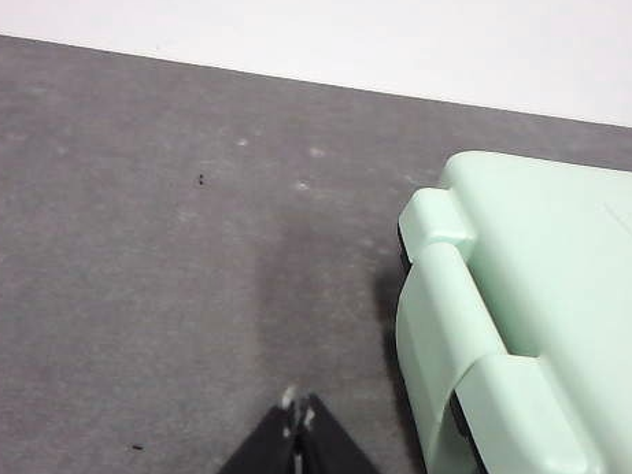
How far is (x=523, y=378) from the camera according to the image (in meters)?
0.203

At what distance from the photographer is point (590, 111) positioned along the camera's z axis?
74.5 centimetres

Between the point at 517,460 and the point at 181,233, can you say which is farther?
the point at 181,233

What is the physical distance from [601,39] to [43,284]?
63.3cm

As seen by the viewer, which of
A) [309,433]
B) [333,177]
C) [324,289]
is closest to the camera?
[309,433]

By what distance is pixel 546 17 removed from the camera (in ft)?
2.223

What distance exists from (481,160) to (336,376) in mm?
140

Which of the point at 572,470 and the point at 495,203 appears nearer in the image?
the point at 572,470

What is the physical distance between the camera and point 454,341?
23.1 cm

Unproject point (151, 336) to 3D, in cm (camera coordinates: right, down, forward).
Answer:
(-8.0, 4.9, 30.0)

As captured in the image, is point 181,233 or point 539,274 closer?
point 539,274

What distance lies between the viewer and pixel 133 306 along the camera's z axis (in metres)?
0.315

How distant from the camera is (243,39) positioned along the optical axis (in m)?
0.663

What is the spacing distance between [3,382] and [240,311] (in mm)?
117

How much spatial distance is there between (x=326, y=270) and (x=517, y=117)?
0.433m

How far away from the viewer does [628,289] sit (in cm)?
24.5

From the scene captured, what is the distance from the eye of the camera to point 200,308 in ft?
1.063

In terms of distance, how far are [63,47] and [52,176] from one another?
30.0 centimetres

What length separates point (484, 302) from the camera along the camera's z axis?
10.10 inches

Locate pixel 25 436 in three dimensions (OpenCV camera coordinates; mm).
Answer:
(-113, 78, 238)

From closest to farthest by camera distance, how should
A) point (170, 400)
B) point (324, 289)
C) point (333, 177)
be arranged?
point (170, 400) → point (324, 289) → point (333, 177)

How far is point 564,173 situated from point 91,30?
1.654 feet

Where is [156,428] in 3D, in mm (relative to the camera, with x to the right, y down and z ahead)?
(-66, 79, 253)
